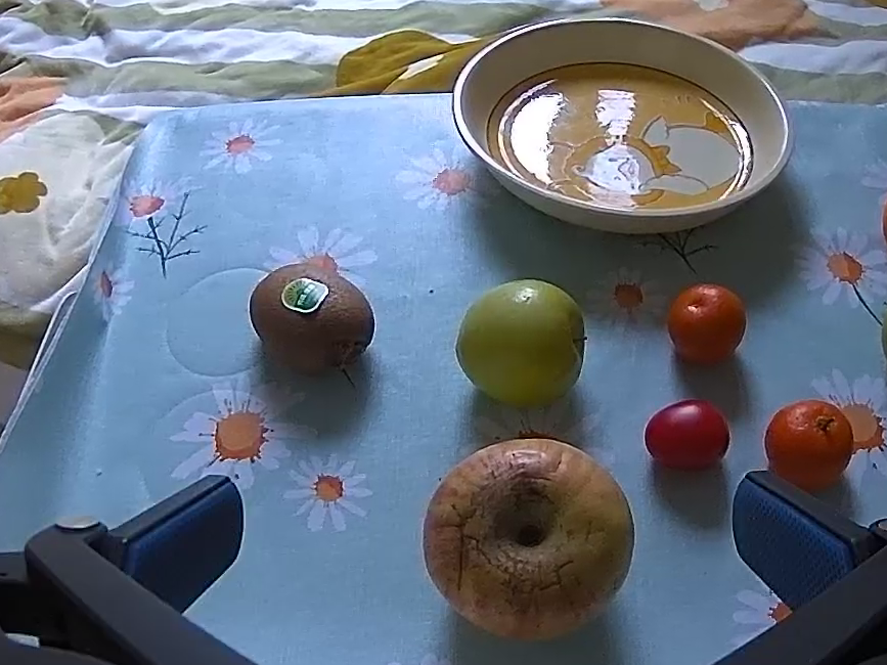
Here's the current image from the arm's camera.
(1) Suppose the green apple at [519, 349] is pushed on its right side, camera view. Does it slide toward the kiwi?
Solution: Yes.
(2) Which way in the image would the kiwi need to slide to cover the green apple, left or right?
Solution: Right.
(3) From the middle of the image, which direction, left or right, should a sideways sweep go so that it meets the bowl at [610, 123] on its way to the border?
Solution: Right.
